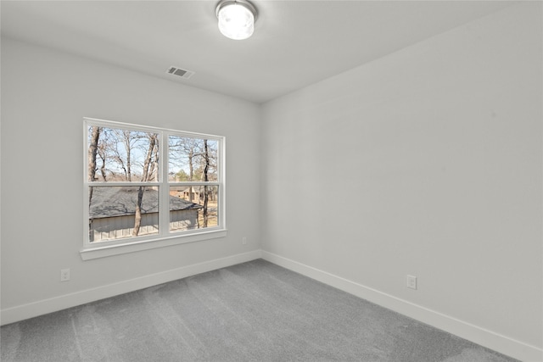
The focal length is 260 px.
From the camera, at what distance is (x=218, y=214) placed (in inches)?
160

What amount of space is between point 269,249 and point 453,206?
8.95 feet

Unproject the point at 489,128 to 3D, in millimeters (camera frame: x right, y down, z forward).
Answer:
(1763, -426, 2084)

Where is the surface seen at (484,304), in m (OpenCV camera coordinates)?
(1.75, 1.01, 2.11)

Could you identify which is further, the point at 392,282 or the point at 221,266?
the point at 221,266

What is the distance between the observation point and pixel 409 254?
101 inches

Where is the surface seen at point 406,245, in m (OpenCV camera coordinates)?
(1.36, 0.65, 2.58)

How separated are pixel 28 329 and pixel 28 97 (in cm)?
216

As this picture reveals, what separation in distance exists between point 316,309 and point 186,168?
2511mm

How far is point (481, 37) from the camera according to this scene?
2115 millimetres

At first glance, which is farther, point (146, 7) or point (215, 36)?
point (215, 36)

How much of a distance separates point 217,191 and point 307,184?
143 cm

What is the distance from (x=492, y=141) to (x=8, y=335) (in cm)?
437

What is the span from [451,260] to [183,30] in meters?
3.16

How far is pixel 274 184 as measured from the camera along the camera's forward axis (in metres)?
4.16

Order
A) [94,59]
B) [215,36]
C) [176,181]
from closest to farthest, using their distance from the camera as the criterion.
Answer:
[215,36], [94,59], [176,181]

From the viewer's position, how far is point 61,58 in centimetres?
267

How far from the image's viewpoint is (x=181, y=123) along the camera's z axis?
3520mm

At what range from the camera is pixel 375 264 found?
9.32 ft

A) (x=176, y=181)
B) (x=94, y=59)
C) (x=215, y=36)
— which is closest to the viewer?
(x=215, y=36)

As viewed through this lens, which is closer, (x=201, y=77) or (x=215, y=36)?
(x=215, y=36)

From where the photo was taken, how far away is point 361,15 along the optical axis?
2086 mm

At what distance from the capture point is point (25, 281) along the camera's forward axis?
8.14 ft
